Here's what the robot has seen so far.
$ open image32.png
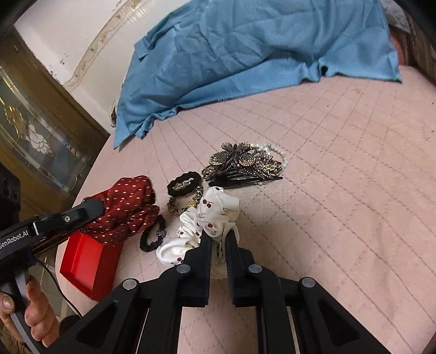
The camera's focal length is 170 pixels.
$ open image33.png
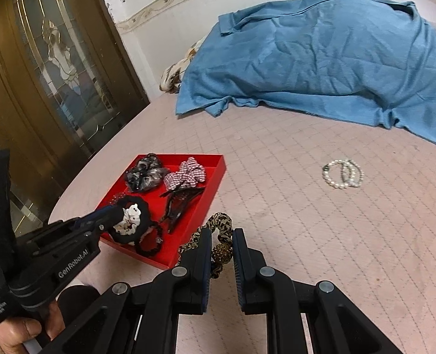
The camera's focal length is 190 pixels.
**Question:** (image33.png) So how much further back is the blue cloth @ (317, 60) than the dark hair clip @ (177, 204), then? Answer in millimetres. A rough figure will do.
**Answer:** 82 millimetres.

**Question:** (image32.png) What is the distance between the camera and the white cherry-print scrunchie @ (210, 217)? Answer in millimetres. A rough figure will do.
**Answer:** 119 millimetres.

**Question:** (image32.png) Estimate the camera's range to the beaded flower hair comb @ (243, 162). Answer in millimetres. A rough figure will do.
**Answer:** 185 millimetres.

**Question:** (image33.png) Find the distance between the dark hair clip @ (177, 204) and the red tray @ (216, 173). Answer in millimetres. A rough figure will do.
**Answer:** 90 millimetres.

